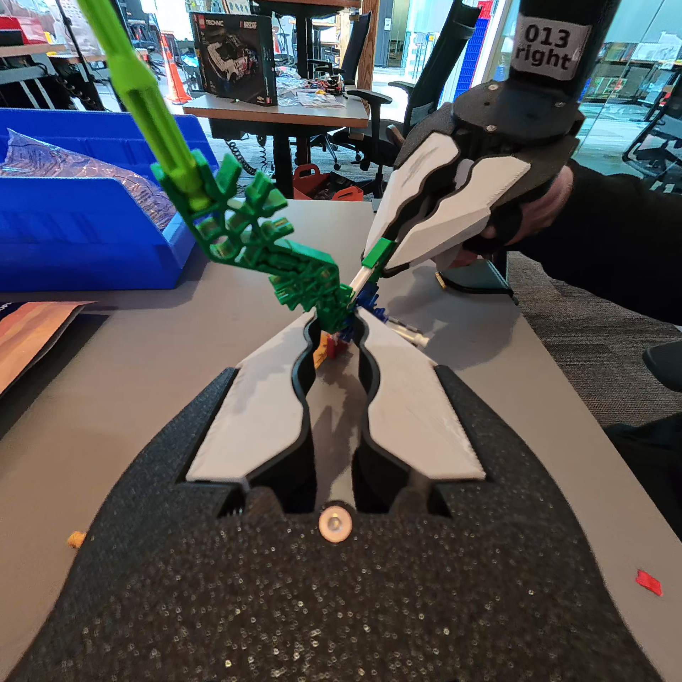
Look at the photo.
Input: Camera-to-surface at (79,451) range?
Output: 0.172m
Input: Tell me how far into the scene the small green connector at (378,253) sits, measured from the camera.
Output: 0.154m
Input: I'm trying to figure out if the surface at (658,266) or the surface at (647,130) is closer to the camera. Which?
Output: the surface at (658,266)
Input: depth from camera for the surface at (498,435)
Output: 0.072m
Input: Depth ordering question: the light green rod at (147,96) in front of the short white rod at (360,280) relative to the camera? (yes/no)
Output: yes
